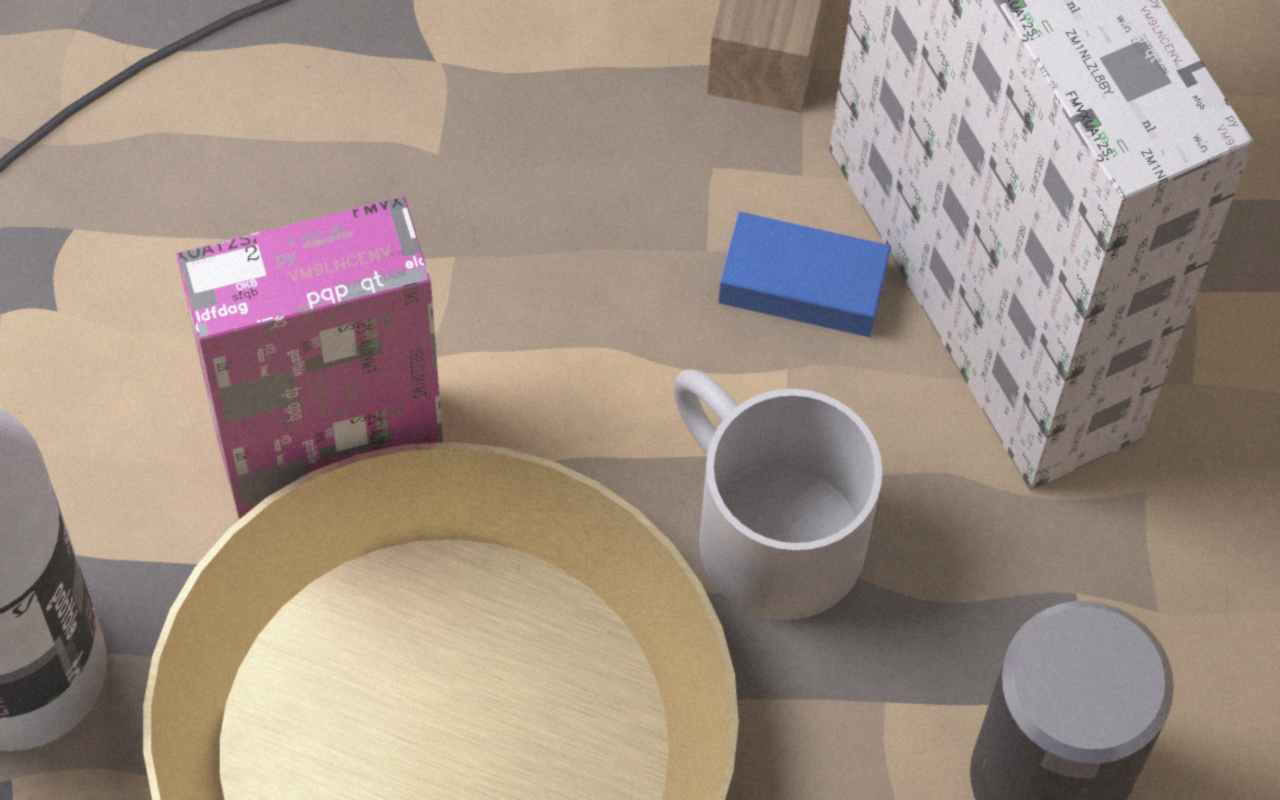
- Tell me how far into the scene the can at (1073,707) sits, measured from the camera.
- 130 centimetres
- How far from the camera would you say the box at (314,344) is?
- 133 centimetres
- What's the z-distance of the mug at (782,495) from the camera?
- 146 centimetres
- nearer the camera? the surface at (1189,225) or the block at (804,274)
- the surface at (1189,225)
- Quick sanity check: the surface at (770,262) more than 90 centimetres out from the camera?
- yes
- What distance is the surface at (1137,419) from the camera at?
- 145 centimetres
- Where along the depth axis is the surface at (403,698), counting from the camera?
- 142 centimetres
